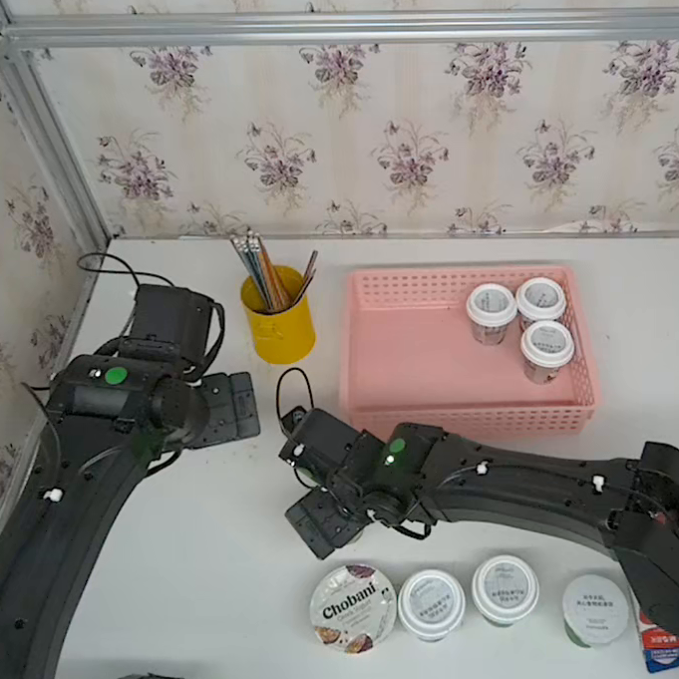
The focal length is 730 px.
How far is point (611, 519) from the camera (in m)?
0.509
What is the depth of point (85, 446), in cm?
48.5
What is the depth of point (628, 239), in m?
1.280
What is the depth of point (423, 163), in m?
1.168
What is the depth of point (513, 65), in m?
1.045
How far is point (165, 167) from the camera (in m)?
1.160
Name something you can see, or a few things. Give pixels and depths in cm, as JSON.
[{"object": "green rimmed yogurt cup", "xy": [593, 610], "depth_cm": 78.9}, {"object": "yellow metal pencil cup", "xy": [283, 335], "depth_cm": 101.3}, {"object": "pink plastic basket", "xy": [410, 353], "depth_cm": 109.4}, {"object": "Chobani yogurt cup", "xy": [353, 607], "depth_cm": 79.9}]
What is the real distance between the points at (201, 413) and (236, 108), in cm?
55.1
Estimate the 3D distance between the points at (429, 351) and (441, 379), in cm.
6.0
